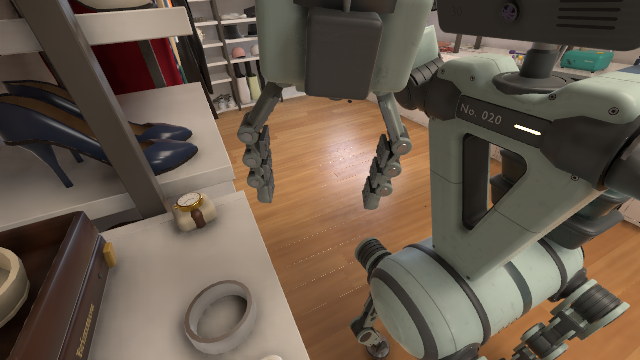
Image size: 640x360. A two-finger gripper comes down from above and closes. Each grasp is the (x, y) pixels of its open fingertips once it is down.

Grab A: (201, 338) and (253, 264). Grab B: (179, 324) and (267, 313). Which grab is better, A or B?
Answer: B

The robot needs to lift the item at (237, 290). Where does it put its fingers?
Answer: [[177, 349], [262, 291]]

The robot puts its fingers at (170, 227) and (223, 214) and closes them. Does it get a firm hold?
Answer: Yes

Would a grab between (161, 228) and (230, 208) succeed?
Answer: Yes

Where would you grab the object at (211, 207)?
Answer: [[169, 228], [222, 206]]

